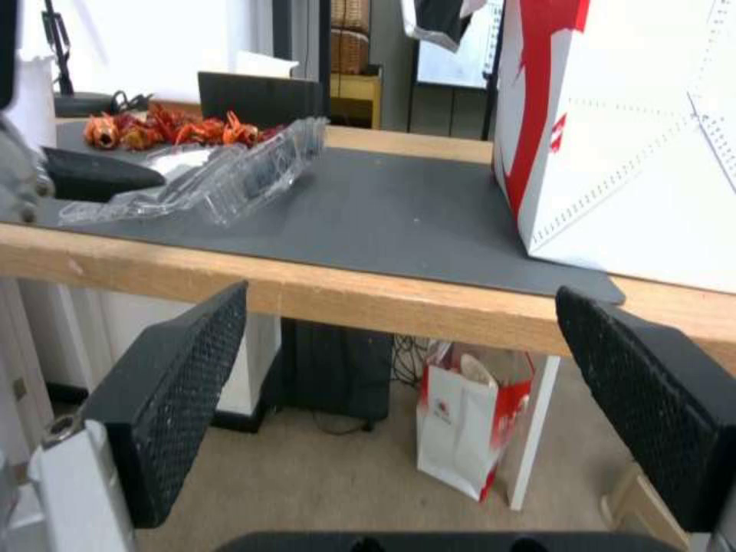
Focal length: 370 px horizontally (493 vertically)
depth from camera for the surface at <455, 85>
Options: 97.2 in | 65.8 in | 44.5 in
Answer:
97.2 in
depth from camera for the surface at <588, 173>
Options: 54.3 in | 12.3 in | 25.8 in | 5.8 in
Answer:
12.3 in
depth from camera for the surface at <340, 180>
Options: 19.2 in | 32.4 in
Answer:
19.2 in
depth from camera for the surface at <628, 280>
Options: 39.0 in | 22.8 in | 13.3 in | 7.8 in
Answer:
13.3 in
depth from camera for the surface at <566, 180>
Options: 8.1 in | 12.5 in | 5.2 in | 3.4 in
Answer:
12.5 in
depth from camera for the surface at <337, 301>
Options: 37.3 in | 11.2 in | 16.7 in | 25.0 in
Answer:
11.2 in
what is distance between the surface at <337, 301> and the surface at <628, 280>
Options: 5.9 in | 10.5 in | 3.3 in
Answer:
10.5 in
